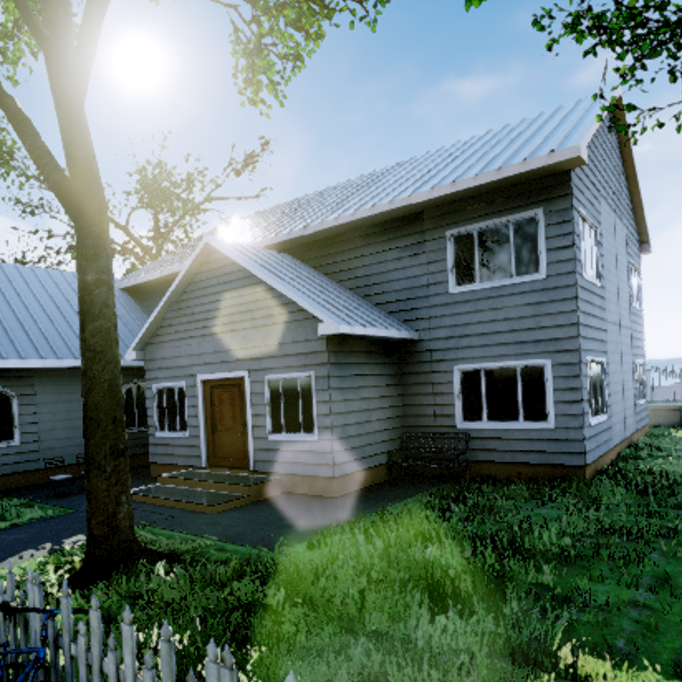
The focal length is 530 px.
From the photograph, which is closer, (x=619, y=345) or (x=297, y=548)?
(x=297, y=548)

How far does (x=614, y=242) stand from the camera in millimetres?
15177

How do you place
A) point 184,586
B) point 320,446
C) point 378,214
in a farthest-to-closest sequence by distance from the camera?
point 378,214
point 320,446
point 184,586

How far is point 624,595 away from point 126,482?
18.8ft

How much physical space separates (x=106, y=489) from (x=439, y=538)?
440cm

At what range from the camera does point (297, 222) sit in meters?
15.2

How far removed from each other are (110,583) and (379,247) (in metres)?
9.84

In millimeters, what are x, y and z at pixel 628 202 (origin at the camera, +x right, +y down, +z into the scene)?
(8489, -4039, 17620)

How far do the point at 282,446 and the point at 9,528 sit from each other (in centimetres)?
540

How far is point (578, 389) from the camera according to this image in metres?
10.8

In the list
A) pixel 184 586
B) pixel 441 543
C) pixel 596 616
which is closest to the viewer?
pixel 596 616

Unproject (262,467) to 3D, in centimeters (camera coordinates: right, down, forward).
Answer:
(-176, 280, 1130)

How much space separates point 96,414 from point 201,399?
6.04m

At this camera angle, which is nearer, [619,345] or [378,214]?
[378,214]

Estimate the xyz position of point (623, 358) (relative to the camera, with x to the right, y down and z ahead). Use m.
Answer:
(7.44, 0.56, 15.25)

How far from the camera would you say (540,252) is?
11382 millimetres

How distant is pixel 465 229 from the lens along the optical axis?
12238 mm

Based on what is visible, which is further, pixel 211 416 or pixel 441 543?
pixel 211 416

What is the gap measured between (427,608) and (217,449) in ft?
26.6

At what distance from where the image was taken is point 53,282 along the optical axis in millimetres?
16485

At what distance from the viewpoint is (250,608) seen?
5037 millimetres

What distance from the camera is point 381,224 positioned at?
13415mm

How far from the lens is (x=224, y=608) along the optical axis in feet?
16.8
